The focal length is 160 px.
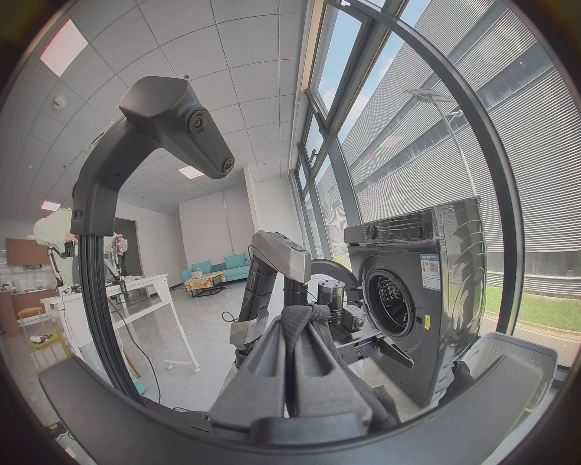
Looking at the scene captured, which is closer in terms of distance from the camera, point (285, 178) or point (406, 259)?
point (406, 259)

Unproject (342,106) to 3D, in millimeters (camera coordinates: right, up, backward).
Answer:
(536, 1272, -1295)

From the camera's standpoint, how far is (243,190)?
5.079 meters

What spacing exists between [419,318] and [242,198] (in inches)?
207.73

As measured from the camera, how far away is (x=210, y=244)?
5020mm

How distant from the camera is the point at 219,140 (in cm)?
11.3

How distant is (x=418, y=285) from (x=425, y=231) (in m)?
0.195

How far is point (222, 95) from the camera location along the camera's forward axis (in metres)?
1.631

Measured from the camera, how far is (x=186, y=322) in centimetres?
212.3

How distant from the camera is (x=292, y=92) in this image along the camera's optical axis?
72.61 inches

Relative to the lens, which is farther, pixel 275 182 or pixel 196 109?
pixel 275 182

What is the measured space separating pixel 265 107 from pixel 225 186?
10.388ft

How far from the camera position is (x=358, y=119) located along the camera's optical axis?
1218mm

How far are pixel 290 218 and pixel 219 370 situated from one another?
4360 mm

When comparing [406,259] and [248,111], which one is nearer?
[406,259]

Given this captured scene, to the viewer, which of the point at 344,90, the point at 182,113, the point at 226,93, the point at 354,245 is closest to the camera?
the point at 182,113

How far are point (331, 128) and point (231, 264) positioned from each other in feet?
15.579

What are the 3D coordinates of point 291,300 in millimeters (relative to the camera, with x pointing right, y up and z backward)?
(4, -150, -325)

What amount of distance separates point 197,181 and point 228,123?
7.593ft

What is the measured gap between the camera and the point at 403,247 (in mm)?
463

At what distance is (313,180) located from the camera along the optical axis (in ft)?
11.077

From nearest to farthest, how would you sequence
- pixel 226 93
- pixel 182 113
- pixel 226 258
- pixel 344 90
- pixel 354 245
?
pixel 182 113, pixel 354 245, pixel 344 90, pixel 226 93, pixel 226 258

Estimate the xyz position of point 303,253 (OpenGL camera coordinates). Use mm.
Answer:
(29, -47, -326)
